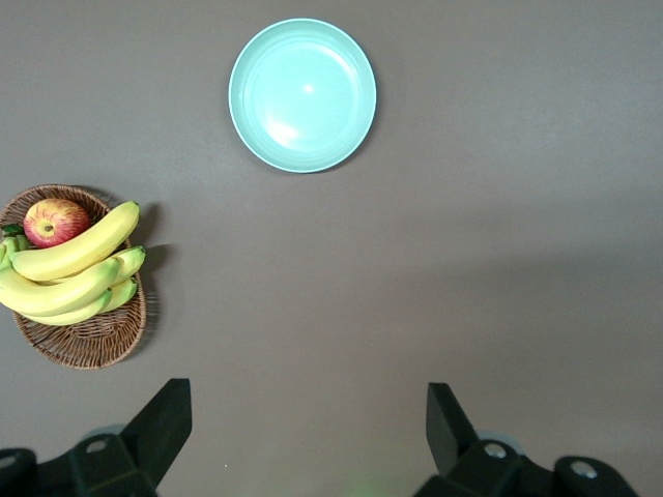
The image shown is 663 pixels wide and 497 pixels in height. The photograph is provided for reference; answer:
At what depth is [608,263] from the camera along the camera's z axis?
58.7cm

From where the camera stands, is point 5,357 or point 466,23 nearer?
point 466,23

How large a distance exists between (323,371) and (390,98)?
0.417 meters

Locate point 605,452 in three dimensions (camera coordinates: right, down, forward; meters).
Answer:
(0.435, 0.321, 0.639)

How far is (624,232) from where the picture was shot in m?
0.579

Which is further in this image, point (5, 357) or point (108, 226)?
point (5, 357)

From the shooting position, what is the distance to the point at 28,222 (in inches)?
21.04

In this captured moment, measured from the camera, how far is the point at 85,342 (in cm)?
62.4

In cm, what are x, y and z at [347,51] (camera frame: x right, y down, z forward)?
(1.7, -26.9, 53.2)

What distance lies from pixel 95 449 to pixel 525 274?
1.972 feet

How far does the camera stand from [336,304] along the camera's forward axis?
1.998ft

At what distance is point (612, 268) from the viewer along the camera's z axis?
589mm

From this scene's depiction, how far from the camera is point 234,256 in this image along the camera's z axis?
60.0 cm

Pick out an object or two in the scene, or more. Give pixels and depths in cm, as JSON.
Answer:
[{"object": "plate", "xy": [301, 94], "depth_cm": 55.4}]

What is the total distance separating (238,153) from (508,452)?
0.541 metres

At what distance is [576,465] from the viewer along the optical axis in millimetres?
97

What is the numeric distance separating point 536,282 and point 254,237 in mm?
424

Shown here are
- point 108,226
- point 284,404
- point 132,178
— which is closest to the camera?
point 108,226
